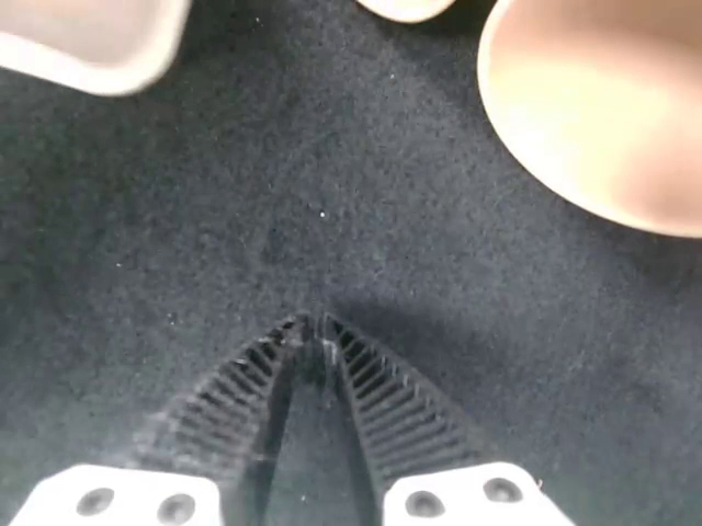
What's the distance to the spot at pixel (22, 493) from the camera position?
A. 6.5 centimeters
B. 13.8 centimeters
B.

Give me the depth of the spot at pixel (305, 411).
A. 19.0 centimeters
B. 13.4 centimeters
B.

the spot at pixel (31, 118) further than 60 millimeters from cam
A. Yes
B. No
A.

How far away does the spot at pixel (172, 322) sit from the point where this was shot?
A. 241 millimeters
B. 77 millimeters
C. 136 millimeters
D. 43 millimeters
C.

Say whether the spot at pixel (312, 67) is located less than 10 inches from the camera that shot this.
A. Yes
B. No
A.

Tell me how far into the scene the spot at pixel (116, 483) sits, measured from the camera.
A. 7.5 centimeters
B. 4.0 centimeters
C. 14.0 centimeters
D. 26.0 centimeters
A.

